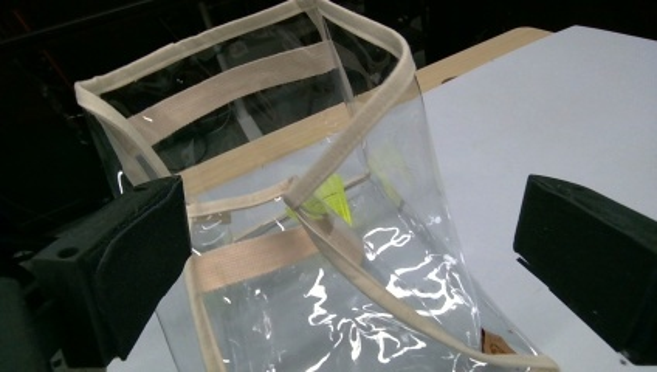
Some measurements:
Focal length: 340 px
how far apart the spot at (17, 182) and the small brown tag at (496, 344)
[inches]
approximately 65.5 inches

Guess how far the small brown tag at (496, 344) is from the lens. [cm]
approximately 23.1 centimetres

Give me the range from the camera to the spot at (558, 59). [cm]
approximately 51.0 centimetres

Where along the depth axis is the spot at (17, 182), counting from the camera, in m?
approximately 1.268 metres

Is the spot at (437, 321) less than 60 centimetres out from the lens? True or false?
true

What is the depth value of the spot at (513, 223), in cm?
approximately 31.4 centimetres

